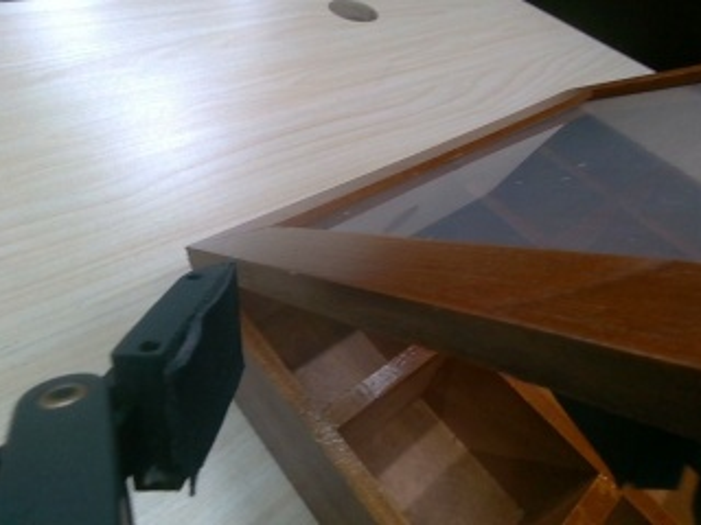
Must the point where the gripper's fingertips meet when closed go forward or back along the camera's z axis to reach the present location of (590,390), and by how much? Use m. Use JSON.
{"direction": "back", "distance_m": 0.050}

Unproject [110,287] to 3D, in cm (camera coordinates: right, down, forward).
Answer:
(-10.7, 1.1, 20.7)

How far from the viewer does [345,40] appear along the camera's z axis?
41.4 centimetres

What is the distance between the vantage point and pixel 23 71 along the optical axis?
29.9cm

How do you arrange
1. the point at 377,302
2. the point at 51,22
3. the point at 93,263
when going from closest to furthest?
the point at 377,302, the point at 93,263, the point at 51,22

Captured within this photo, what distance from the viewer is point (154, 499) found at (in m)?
0.157

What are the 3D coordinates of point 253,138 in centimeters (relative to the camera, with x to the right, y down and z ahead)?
(-6.2, -7.8, 29.7)

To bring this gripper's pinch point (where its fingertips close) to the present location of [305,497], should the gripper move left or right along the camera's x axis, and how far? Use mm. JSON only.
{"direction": "left", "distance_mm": 23}

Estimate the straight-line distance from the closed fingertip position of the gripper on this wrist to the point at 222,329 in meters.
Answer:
0.042

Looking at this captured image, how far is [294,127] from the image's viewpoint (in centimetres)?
31.4

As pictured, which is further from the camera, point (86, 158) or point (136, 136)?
point (136, 136)

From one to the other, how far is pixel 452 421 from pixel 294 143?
0.639ft

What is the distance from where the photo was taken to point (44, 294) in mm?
199

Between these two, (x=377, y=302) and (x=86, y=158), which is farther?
(x=86, y=158)

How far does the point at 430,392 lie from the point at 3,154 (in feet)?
0.822

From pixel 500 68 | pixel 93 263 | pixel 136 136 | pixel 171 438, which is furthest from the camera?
pixel 500 68

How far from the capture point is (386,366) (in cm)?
15.1

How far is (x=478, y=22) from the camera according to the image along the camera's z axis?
1.652 feet

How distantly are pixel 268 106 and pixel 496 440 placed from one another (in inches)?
9.99

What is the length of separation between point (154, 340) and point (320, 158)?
24.0 centimetres

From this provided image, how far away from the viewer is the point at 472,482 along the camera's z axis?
180 millimetres

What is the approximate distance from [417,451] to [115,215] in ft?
0.594

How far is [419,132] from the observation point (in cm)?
33.9

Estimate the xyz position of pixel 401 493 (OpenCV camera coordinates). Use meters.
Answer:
(0.019, 0.084, 0.173)

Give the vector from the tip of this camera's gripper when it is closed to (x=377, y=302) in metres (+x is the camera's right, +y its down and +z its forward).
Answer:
(-0.003, 0.001, -0.022)

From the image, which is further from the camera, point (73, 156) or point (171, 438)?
point (73, 156)

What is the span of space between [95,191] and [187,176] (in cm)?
4.8
